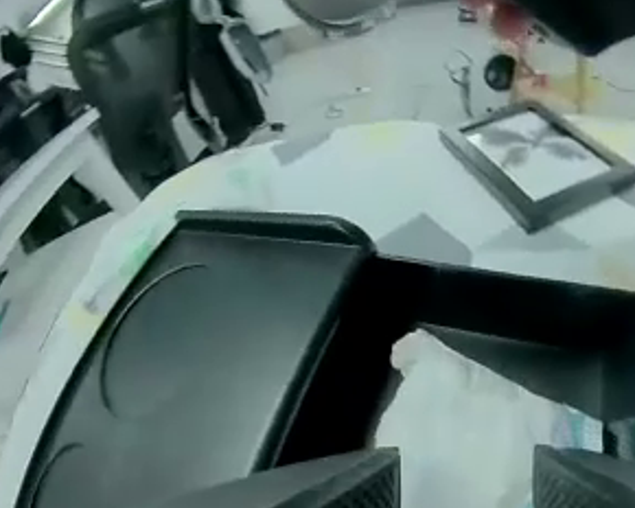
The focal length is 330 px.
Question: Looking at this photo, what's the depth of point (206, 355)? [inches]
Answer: 5.7

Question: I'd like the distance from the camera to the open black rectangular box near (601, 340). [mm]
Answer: 115

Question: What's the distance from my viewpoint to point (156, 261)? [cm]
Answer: 20.9

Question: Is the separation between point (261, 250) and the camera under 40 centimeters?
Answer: Yes

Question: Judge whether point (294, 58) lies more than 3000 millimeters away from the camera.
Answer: Yes

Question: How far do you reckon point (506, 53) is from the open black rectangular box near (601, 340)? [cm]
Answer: 161.7

